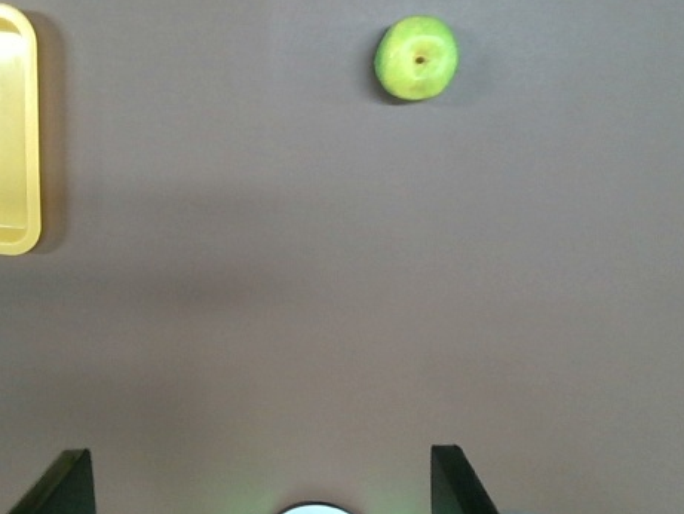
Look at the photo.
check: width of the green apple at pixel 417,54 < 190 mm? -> Yes
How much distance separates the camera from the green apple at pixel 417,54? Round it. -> 54 cm from the camera.
